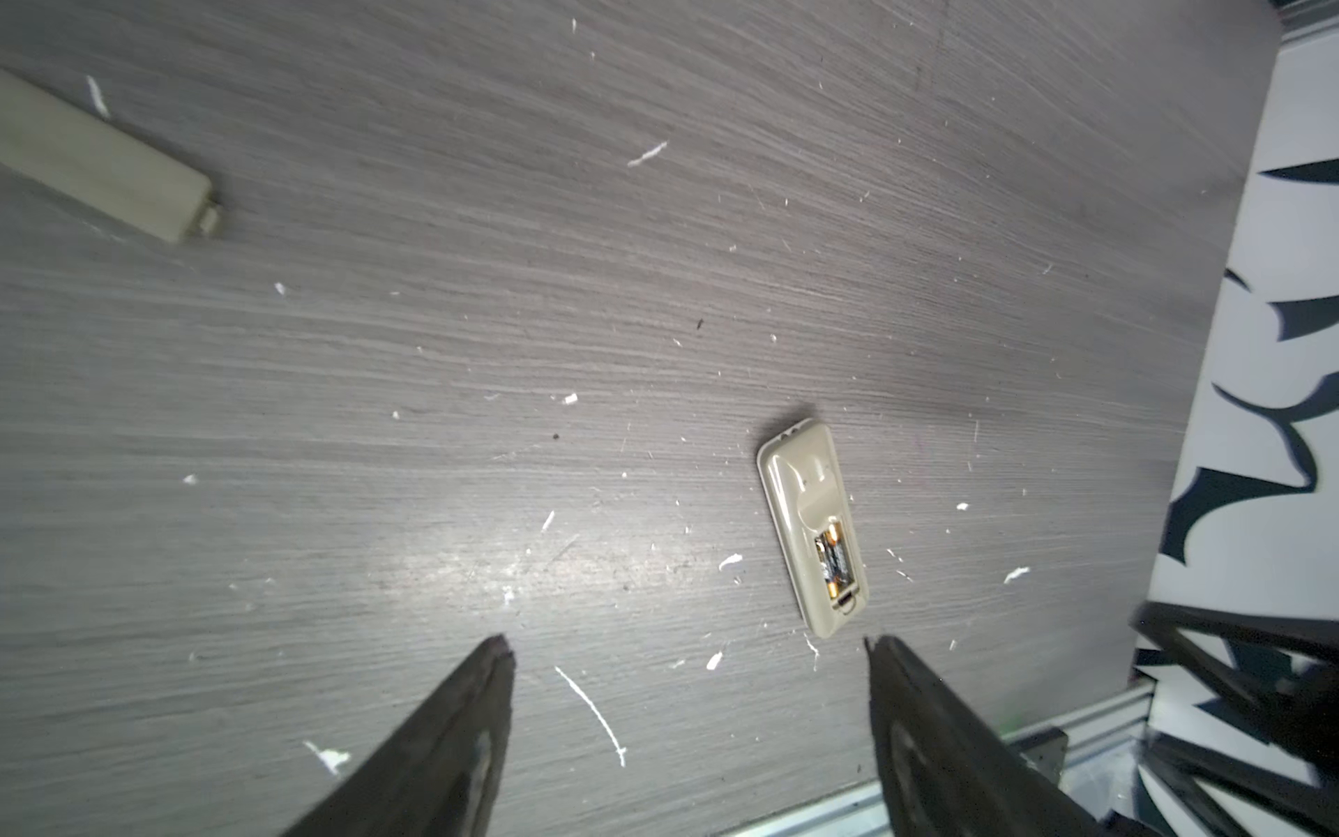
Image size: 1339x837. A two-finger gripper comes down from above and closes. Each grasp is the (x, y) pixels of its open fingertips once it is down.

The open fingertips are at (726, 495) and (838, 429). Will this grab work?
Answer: No

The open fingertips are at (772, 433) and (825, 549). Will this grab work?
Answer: No

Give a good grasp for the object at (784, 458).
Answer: [[765, 559], [850, 497]]

